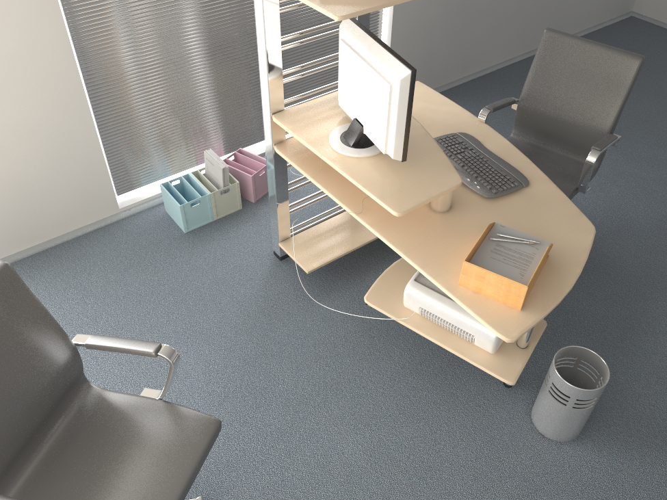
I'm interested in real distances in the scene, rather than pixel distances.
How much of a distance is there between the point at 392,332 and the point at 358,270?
44 centimetres

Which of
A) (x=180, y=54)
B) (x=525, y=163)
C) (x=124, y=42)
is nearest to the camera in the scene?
(x=525, y=163)

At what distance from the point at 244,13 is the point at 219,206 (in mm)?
1070

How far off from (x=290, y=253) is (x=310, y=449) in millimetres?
1023

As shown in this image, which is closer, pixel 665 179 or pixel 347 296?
pixel 347 296

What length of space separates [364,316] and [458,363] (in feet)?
1.65

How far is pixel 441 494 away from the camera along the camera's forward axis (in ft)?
7.61

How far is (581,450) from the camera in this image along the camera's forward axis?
246 centimetres

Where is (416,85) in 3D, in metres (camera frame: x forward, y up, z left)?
(3.17, 0.86, -0.43)

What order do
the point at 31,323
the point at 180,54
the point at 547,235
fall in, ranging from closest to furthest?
the point at 31,323 → the point at 547,235 → the point at 180,54

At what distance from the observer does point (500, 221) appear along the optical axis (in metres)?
2.37

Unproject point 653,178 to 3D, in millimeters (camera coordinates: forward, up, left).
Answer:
(3827, 451, -2030)

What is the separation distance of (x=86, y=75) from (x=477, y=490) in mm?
2597

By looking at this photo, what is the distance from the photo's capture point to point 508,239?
7.12 ft

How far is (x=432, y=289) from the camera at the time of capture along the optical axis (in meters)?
2.52

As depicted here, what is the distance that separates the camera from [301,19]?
3583 mm

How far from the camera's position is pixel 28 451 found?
1.86 metres

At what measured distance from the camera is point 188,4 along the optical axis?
3108 millimetres

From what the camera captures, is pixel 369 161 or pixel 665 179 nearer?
pixel 369 161

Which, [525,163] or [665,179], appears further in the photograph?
[665,179]

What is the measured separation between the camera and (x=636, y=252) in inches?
131

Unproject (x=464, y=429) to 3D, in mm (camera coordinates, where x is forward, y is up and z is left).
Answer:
(2520, -748, -543)

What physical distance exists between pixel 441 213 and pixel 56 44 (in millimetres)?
1898
